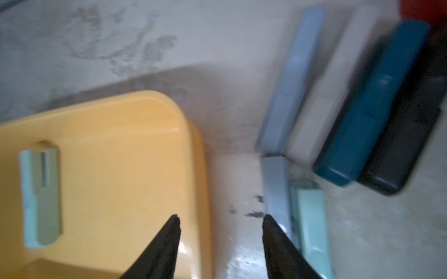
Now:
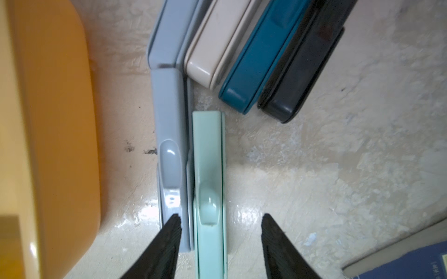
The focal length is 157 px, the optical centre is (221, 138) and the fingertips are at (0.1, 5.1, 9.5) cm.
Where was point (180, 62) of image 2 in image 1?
[283, 150]
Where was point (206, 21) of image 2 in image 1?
[303, 121]
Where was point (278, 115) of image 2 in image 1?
[382, 190]
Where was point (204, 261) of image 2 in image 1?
out of view
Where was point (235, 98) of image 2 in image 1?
[335, 176]
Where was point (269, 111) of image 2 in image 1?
[371, 185]
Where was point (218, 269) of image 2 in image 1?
out of view
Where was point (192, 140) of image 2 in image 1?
[298, 213]
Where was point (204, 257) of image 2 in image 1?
out of view
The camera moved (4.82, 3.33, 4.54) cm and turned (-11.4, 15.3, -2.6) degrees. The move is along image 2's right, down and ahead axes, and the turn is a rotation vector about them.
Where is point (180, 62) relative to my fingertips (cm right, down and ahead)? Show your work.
Same point in image 1: (283, 150)
Lens distortion: small
Corrected for the turn = (283, 150) rotated by (11.4, -15.3, 2.6) degrees = (238, 120)
Disparity in x = 238 - 180 = 58 px
Pixels from centre = 238 - 221 = 17 px
Depth = (focal length * move right - pixels from centre * move ahead) / disparity = (157 * 4.82 - 17 * 4.54) / 58 = (756.74 - 77.18) / 58 = 679.56 / 58 = 11.7 cm
Right of the camera: about -3.0 cm
Down from the camera: about -5.3 cm
Offset = (right, down, depth) - fingertips = (-3.0, -5.3, 11.7) - (0.1, 5.1, 9.5) = (-3.1, -10.4, 2.2) cm
Would closing now pinch that exact spot? no
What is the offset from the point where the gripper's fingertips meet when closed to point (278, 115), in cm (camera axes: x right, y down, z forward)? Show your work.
Same point in image 1: (382, 190)
Lens distortion: small, but non-square pixels can throw off triangulation
Depth by eye: about 12.4 cm
Right of the camera: about 4.6 cm
Down from the camera: about -1.7 cm
Offset = (right, down, depth) - fingertips = (4.6, -1.7, 12.4) - (0.1, 5.1, 9.5) = (4.5, -6.8, 2.9) cm
Would closing now pinch that exact spot? no
